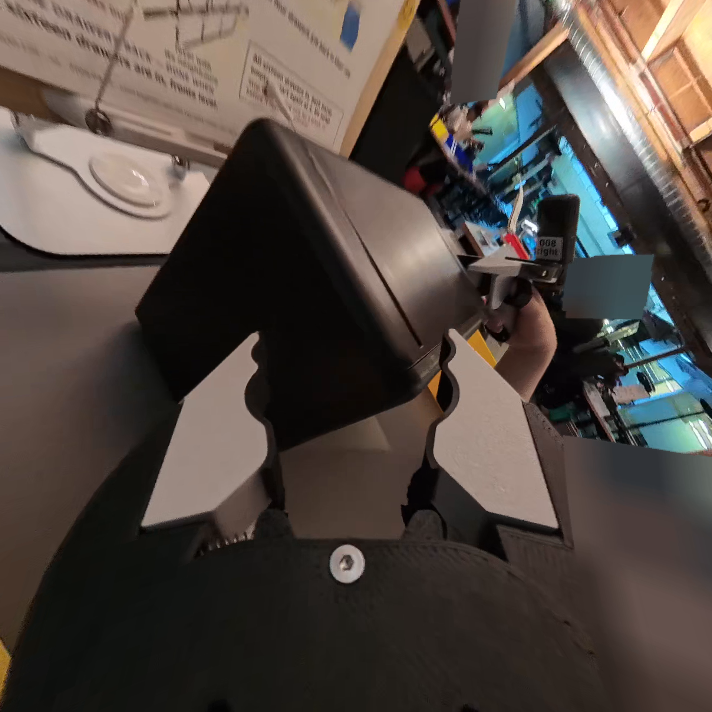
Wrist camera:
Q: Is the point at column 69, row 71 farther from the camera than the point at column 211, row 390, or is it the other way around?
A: point at column 69, row 71
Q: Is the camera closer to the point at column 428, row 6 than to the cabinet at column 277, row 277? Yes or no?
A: no
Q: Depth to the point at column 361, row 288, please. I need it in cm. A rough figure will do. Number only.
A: 15
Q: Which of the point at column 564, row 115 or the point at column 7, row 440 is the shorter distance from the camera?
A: point at column 7, row 440
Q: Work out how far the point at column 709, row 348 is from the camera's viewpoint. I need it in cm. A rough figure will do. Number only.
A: 481
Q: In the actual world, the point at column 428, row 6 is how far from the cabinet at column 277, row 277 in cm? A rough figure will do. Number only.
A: 258
